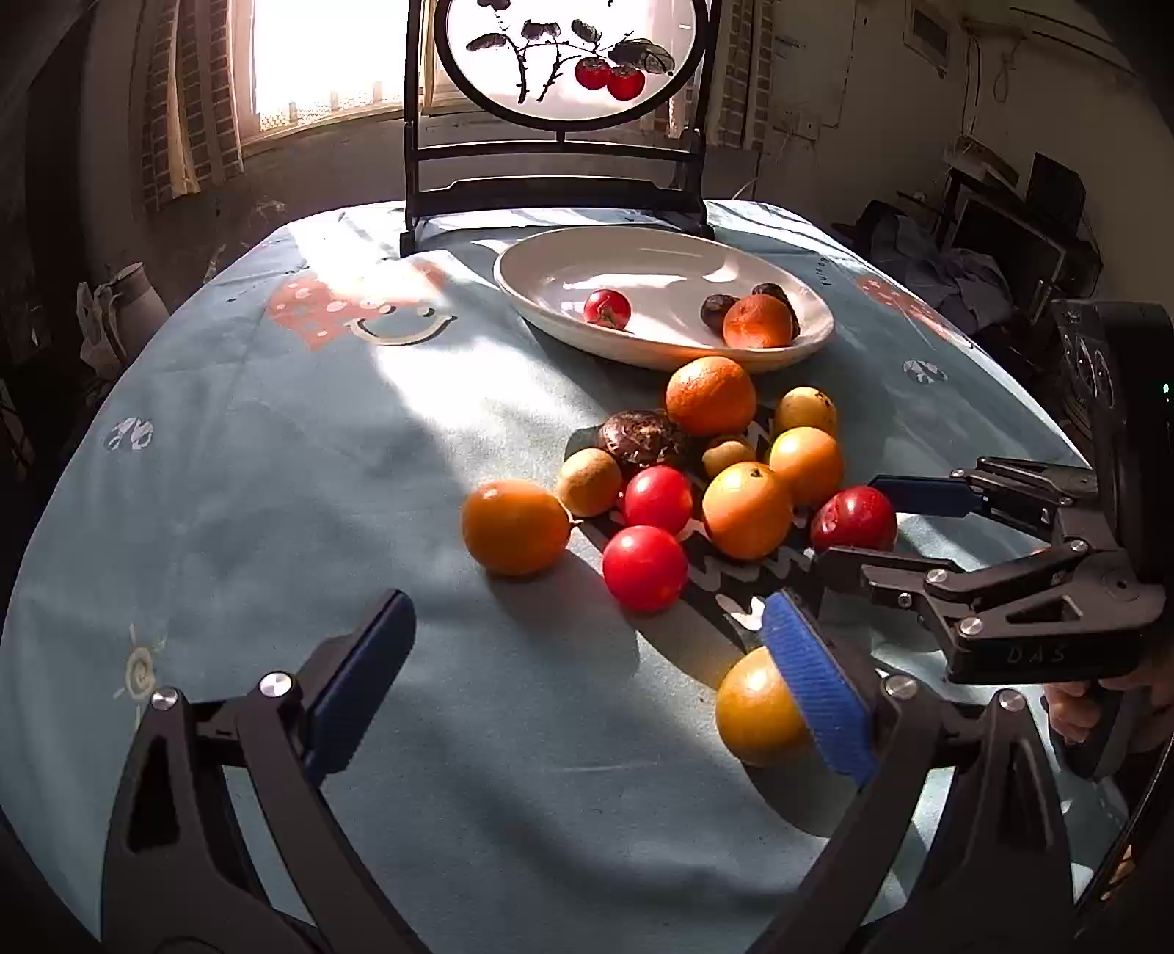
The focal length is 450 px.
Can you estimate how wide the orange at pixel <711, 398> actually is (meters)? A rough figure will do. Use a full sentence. The real-world width of the orange at pixel <711, 398> is close to 0.04 m.
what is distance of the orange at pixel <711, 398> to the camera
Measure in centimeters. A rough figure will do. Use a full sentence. Along the camera's viewing axis, the orange at pixel <711, 398> is 20 cm out.
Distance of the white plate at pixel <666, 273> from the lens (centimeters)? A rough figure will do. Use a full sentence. The camera sees the white plate at pixel <666, 273> at a depth of 38 cm.
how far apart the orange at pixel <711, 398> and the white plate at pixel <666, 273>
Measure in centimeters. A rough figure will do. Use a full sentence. The real-world distance between the orange at pixel <711, 398> and the white plate at pixel <666, 273> is approximately 24 cm.
